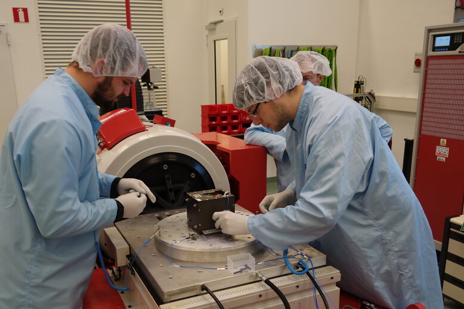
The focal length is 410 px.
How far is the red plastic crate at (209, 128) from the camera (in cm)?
354.5
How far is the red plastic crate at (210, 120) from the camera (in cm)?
353.3
